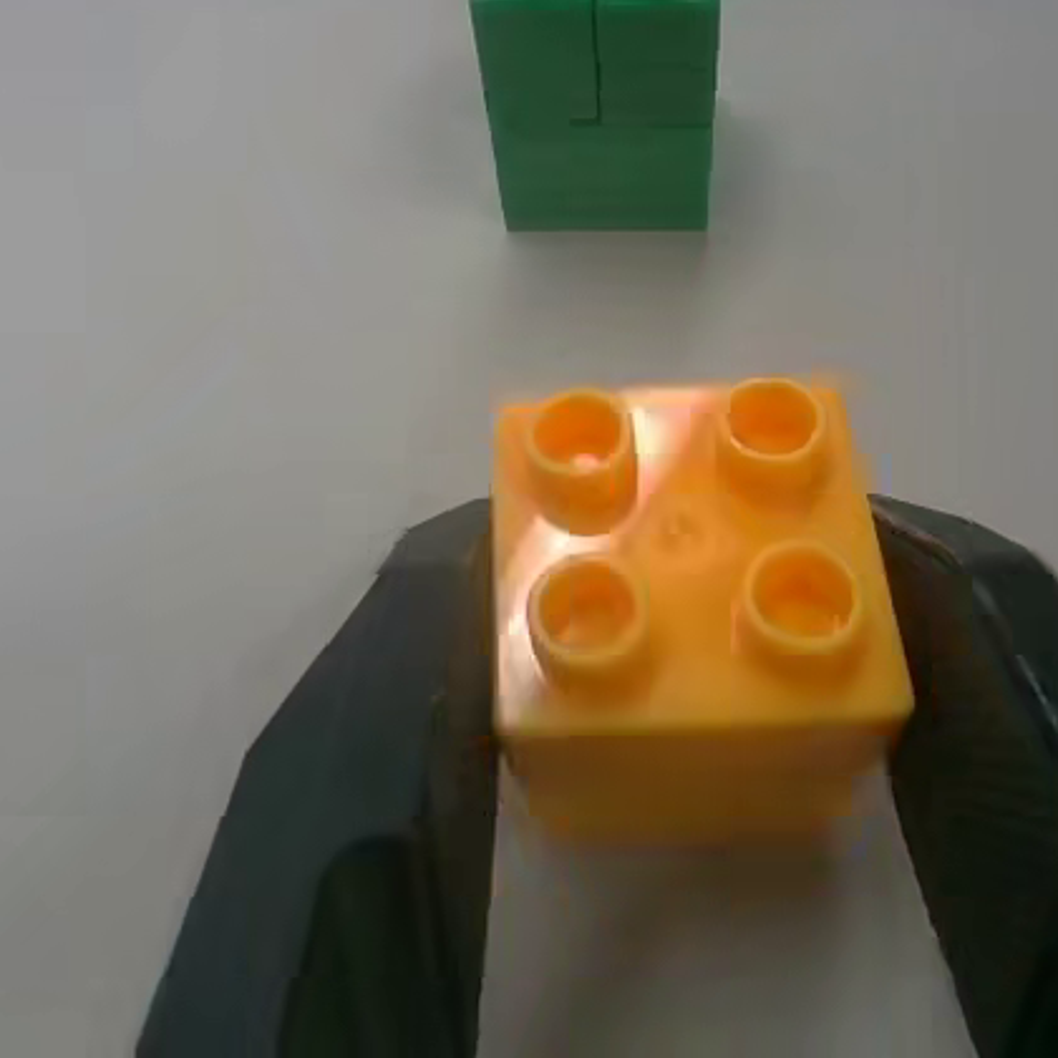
Give me the width of the orange-yellow cube located at x=701, y=661, please. Give it in metres. Answer in JSON.

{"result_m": 0.031}

Depth estimate for the orange-yellow cube located at x=701, y=661, please. Give it in metres. Answer in JSON.

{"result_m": 0.076}

